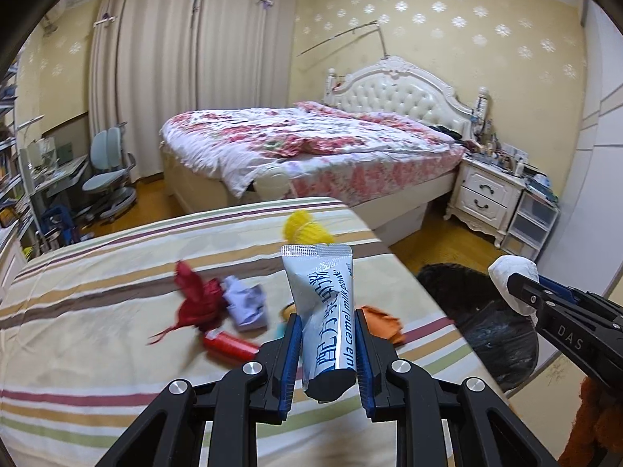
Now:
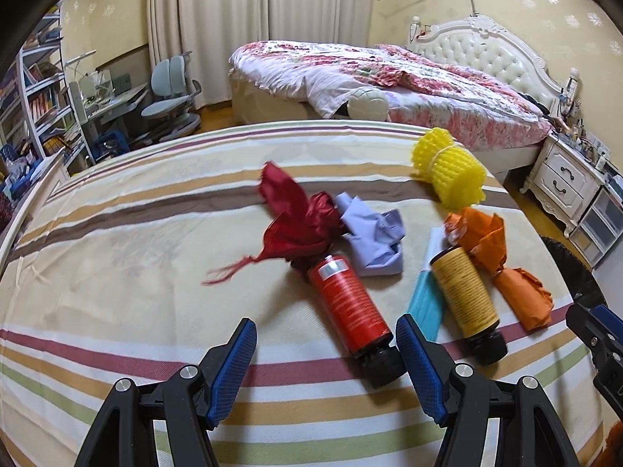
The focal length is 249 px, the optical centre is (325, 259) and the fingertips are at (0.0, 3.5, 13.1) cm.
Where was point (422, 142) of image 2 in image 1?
[287, 224]
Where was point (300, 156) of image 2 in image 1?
[206, 247]
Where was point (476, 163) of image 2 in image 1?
[325, 233]
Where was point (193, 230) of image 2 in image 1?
[138, 310]
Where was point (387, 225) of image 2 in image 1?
[254, 295]
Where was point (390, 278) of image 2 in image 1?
[259, 330]
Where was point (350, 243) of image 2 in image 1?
[230, 311]
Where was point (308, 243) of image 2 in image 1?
[203, 315]
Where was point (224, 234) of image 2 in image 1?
[158, 312]
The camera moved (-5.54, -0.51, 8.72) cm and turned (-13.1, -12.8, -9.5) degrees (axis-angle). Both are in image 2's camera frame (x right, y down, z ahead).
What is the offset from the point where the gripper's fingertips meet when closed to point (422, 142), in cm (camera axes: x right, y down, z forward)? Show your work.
Match in image 1: (287, 224)
Lens distortion: too large to triangulate
Depth ≈ 19.7 cm
Right of the camera ≈ 8.9 cm
Down from the camera ≈ -10.7 cm
From the fingertips = (right, down, depth) - fingertips = (8.9, -10.7, 19.7) - (0.0, 3.5, 13.1) = (8.9, -14.2, 6.6) cm
Between the fingers? no
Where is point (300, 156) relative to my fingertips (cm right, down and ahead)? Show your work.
Match in image 1: (206, 247)
Lens distortion: too large to triangulate
Depth ≈ 24.0 cm
Right of the camera ≈ -2.5 cm
Down from the camera ≈ -10.6 cm
From the fingertips = (right, down, depth) - fingertips = (-2.5, -10.6, 24.0) - (0.0, 3.5, 13.1) = (-2.5, -14.1, 10.9) cm
Between the fingers? no
